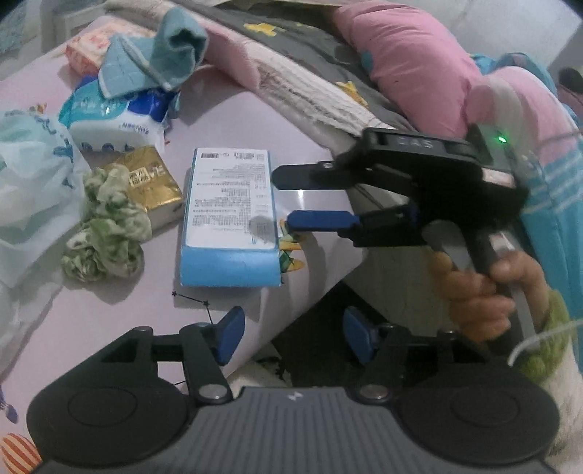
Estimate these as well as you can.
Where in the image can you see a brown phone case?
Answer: This image doesn't seem to have a brown phone case in it.
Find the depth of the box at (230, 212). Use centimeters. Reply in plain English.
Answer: The box at (230, 212) appears at a camera distance of 18.6 cm.
